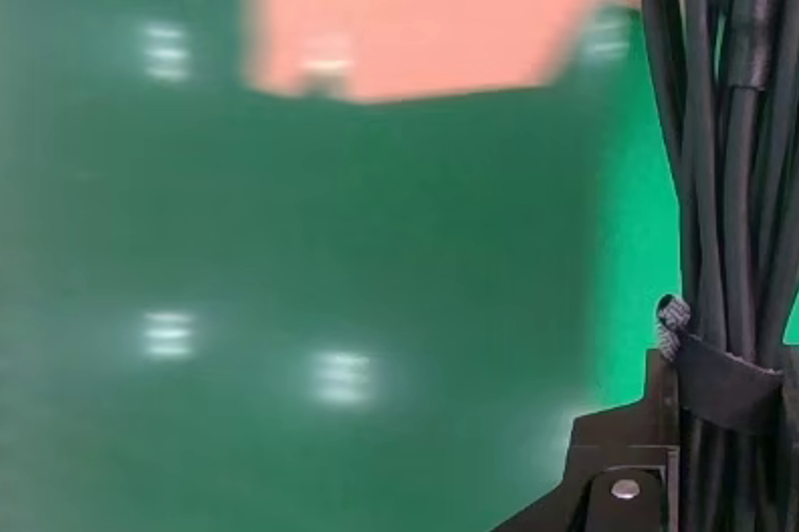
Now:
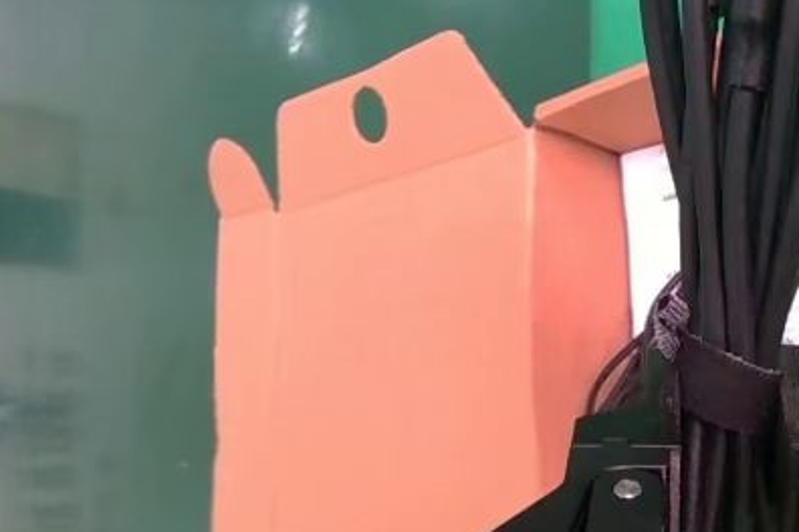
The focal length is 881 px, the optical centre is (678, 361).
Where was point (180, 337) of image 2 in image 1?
out of view
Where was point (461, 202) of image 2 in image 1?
out of view
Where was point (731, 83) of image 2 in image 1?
moved
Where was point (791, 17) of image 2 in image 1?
moved
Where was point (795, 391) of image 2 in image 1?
on the gripper
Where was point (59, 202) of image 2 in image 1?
out of view
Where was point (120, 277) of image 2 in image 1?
out of view
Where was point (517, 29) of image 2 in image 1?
out of view
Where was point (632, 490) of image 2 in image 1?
on the gripper
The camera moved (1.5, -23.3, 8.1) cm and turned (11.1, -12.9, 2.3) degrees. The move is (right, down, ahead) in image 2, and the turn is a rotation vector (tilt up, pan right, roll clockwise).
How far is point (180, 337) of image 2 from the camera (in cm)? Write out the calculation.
In image 1: out of view, so can't triangulate
Estimated depth ~ 54.6 cm
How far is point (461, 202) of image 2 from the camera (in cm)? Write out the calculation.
In image 1: out of view, so can't triangulate
Estimated depth ~ 36.2 cm
